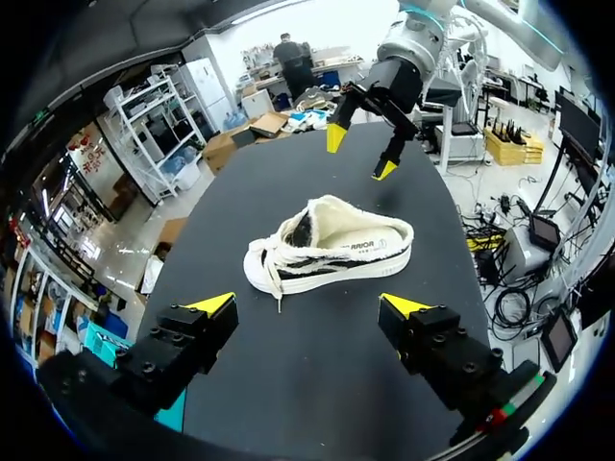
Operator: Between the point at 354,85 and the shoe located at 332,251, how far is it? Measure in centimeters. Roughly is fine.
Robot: Roughly 21 cm.
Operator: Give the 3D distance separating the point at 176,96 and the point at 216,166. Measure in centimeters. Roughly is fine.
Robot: Roughly 223 cm.
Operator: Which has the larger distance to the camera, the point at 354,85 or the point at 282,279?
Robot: The point at 282,279.
